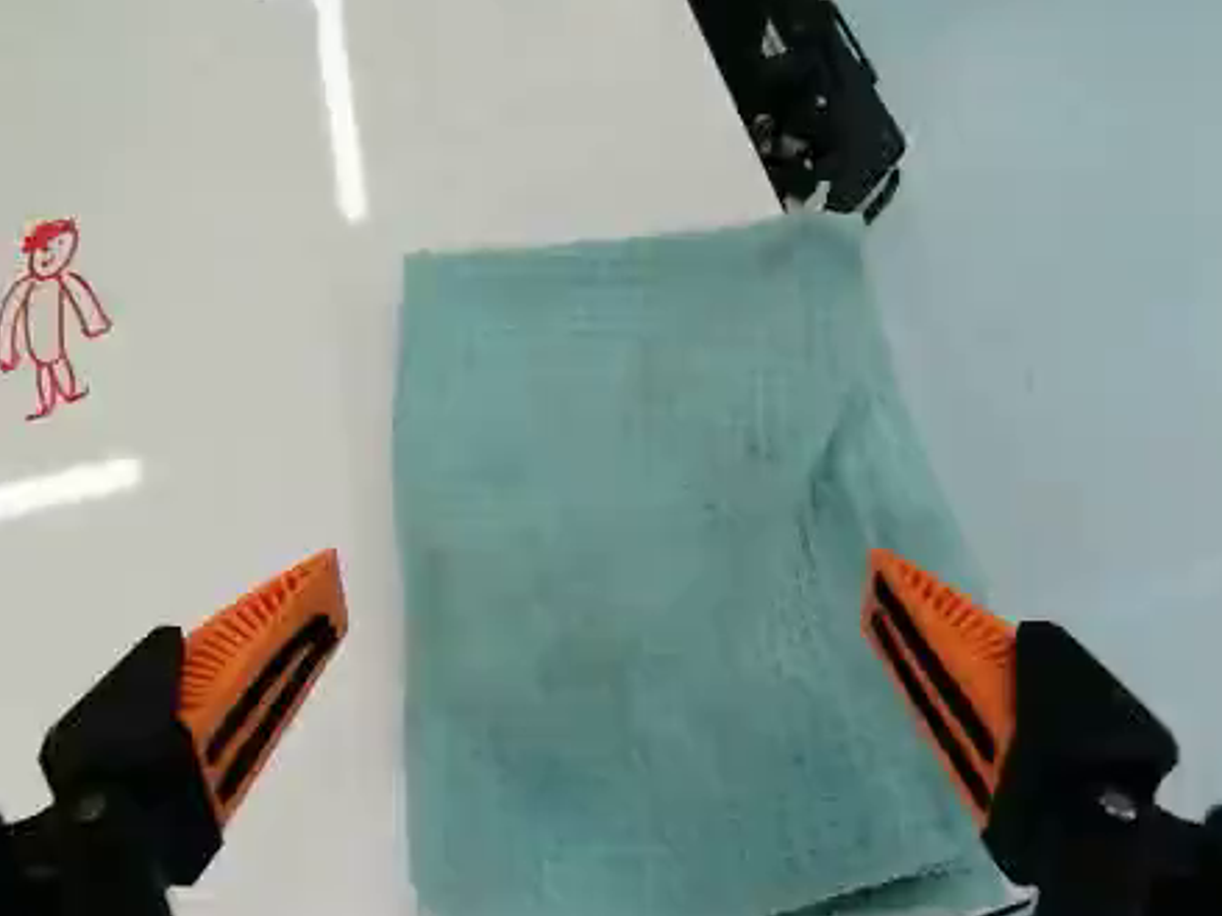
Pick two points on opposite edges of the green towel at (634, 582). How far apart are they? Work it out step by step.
True size ≈ 18.5 cm
Edge pixels: (409, 601), (963, 555)
Size in pixels = √((963 − 409)² + (601 − 555)²) = 556 px
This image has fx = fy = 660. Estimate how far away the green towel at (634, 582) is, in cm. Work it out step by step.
Depth = focal length × true size ÷ size in pixels = 660 × 18.5 ÷ 556 = 22.0 cm
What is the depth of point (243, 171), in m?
0.30
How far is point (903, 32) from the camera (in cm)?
133.8
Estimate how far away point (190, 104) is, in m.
0.32
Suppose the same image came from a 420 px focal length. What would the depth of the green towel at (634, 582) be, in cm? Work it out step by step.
Depth = focal length × true size ÷ size in pixels = 420 × 18.5 ÷ 556 = 14.0 cm
